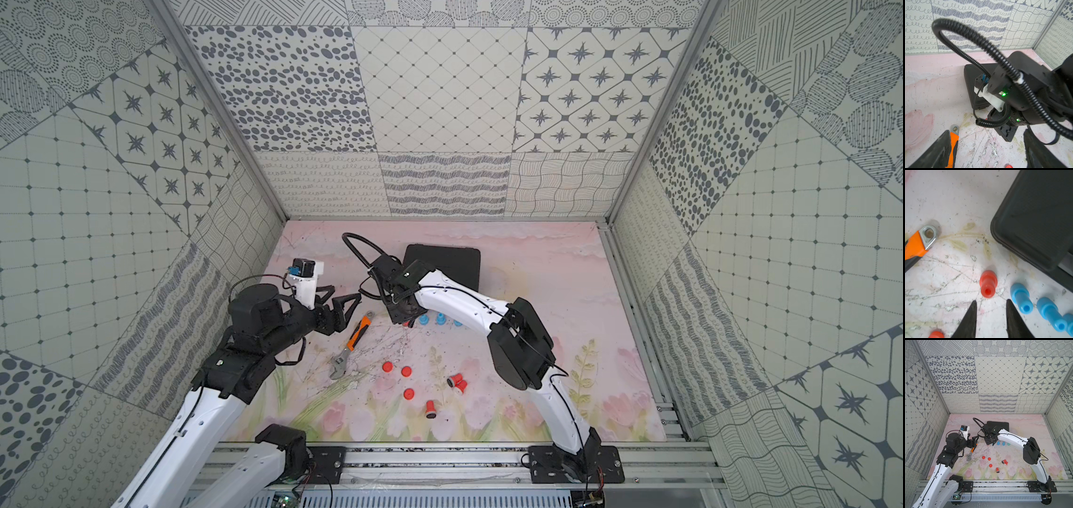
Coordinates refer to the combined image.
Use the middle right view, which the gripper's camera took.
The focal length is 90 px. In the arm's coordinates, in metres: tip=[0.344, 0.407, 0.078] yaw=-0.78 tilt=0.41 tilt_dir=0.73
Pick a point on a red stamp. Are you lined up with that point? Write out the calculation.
Red stamp: pixel (988, 284)
Going straight down, the gripper lands at: (990, 296)
Error right in the image ≈ -0.003 m
Error up in the image ≈ 0.012 m
Image right, in the arm's axes = (cos(yaw), sin(yaw)) = (cos(-0.78), sin(-0.78)) = (0.711, -0.703)
Image up, in the arm's axes = (-sin(yaw), cos(yaw)) = (0.703, 0.711)
Move = error right * image right + error up * image up = -0.003 * (0.711, -0.703) + 0.012 * (0.703, 0.711) = (0.006, 0.011) m
Target = tip + move = (0.344, 0.407) + (0.006, 0.011) = (0.350, 0.418) m
Distance to move = sqrt(0.006^2 + 0.011^2) = 0.013 m
Lined up (within 0.02 m)? 0.013 < 0.02, so yes
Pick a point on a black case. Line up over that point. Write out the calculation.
Black case: pixel (1054, 212)
Going straight down, the gripper lands at: (990, 296)
Error right in the image ≈ 0.050 m
Error up in the image ≈ 0.080 m
Image right, in the arm's axes = (cos(yaw), sin(yaw)) = (cos(-0.78), sin(-0.78)) = (0.711, -0.703)
Image up, in the arm's axes = (-sin(yaw), cos(yaw)) = (0.703, 0.711)
Move = error right * image right + error up * image up = 0.050 * (0.711, -0.703) + 0.080 * (0.703, 0.711) = (0.092, 0.022) m
Target = tip + move = (0.344, 0.407) + (0.092, 0.022) = (0.436, 0.429) m
Distance to move = sqrt(0.092^2 + 0.022^2) = 0.095 m
Lined up before the move (within 0.02 m)? 0.095 >= 0.02, so no
